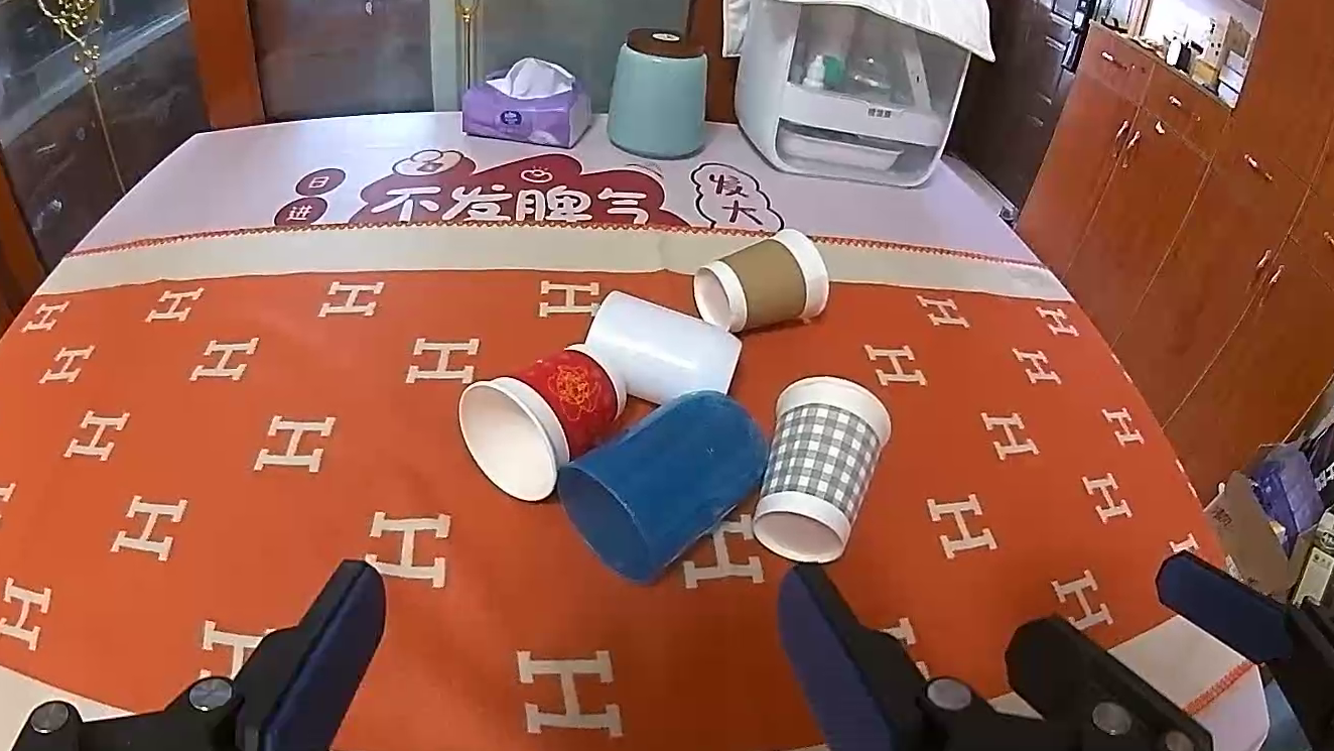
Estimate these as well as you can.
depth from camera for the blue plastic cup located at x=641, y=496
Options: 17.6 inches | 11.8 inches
11.8 inches

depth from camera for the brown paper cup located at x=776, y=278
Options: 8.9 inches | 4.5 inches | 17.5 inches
17.5 inches

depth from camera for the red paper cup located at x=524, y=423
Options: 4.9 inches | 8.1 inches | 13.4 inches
13.4 inches

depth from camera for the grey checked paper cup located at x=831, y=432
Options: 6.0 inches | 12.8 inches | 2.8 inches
12.8 inches

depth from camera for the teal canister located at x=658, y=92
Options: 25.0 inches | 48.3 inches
25.0 inches

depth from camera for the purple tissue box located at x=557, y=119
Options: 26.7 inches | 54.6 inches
26.7 inches

